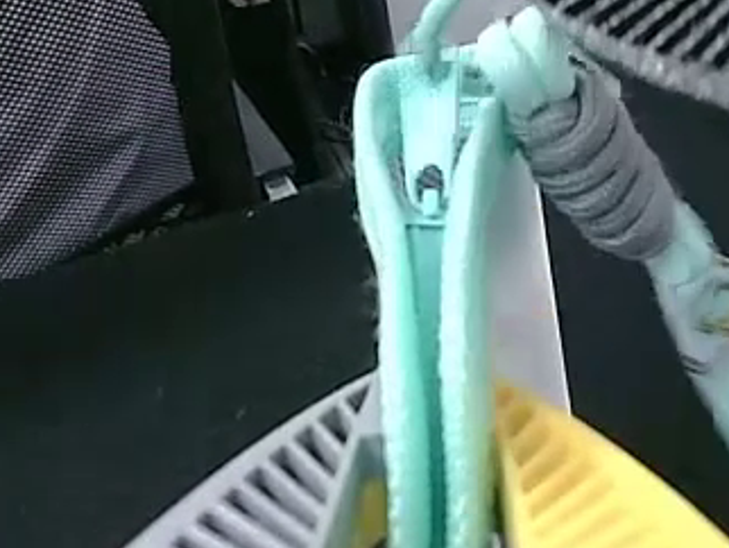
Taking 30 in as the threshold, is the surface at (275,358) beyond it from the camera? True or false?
false

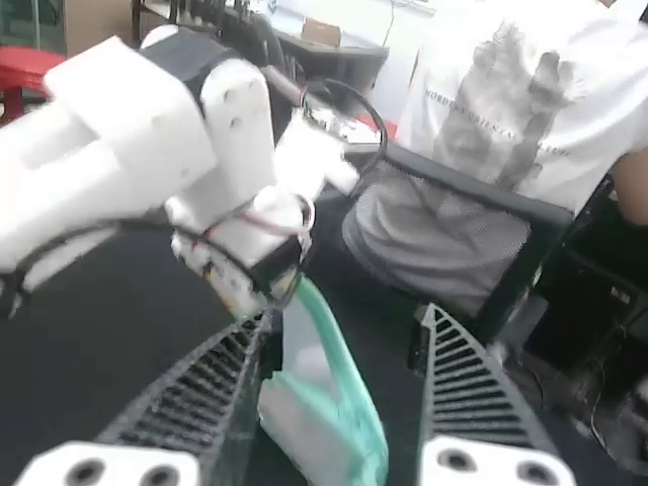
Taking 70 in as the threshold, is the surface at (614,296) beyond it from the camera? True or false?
false

